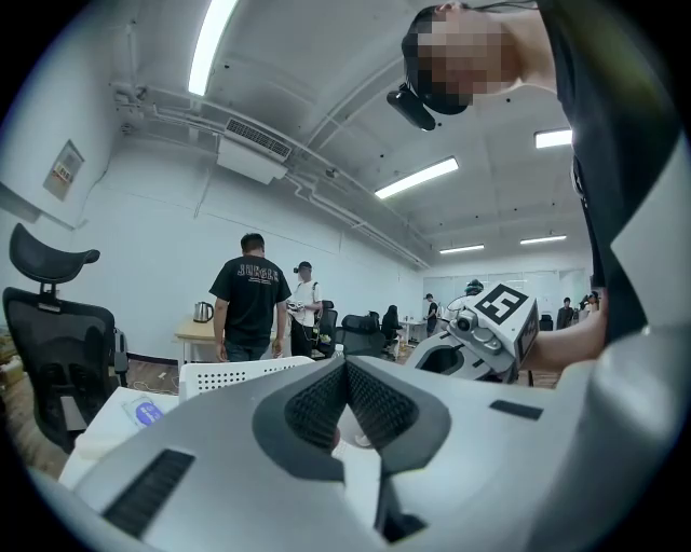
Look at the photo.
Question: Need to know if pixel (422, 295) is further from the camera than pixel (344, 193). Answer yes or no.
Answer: Yes.

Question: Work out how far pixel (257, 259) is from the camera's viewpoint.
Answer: Approx. 3.6 ft.

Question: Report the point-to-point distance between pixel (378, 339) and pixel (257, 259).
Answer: Approx. 4.0 ft.

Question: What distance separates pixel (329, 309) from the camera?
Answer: Approx. 10.2 ft.

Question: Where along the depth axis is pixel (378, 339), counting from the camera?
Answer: Approx. 4.7 ft.

